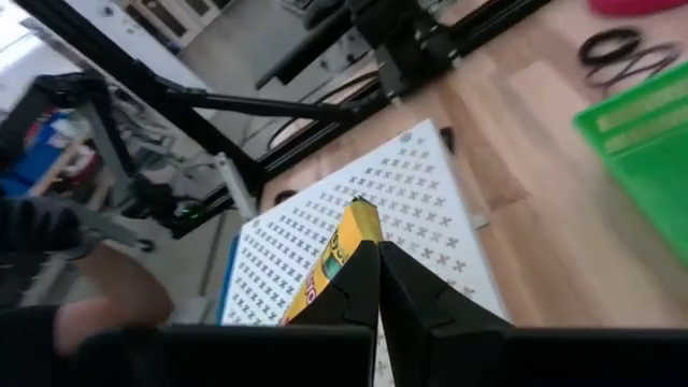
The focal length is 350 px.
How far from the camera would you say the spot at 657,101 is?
278 millimetres.
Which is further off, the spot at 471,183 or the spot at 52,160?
The spot at 52,160.
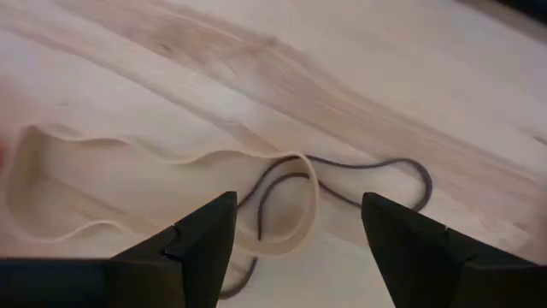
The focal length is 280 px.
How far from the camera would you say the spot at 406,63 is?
138 millimetres.
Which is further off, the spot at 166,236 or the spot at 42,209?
The spot at 42,209.
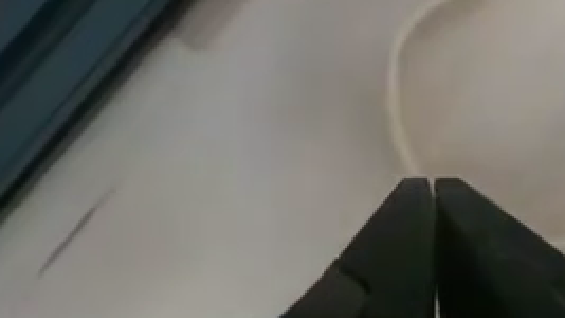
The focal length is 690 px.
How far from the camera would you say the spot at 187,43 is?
131 millimetres.
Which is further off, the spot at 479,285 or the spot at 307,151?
The spot at 307,151.
